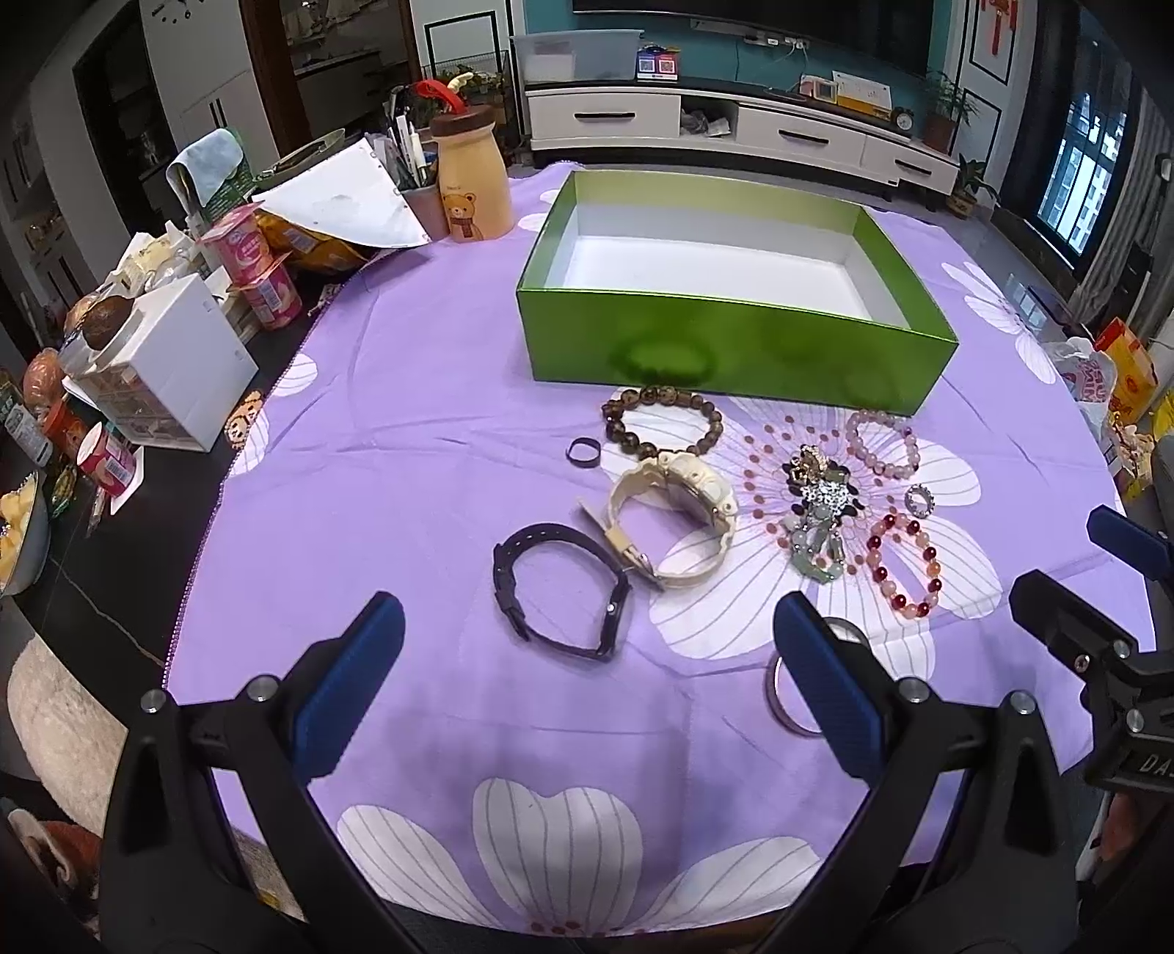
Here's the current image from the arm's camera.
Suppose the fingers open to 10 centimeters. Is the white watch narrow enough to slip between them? yep
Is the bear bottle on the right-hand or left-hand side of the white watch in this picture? left
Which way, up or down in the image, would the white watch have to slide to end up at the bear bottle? up
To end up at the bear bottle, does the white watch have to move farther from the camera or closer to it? farther
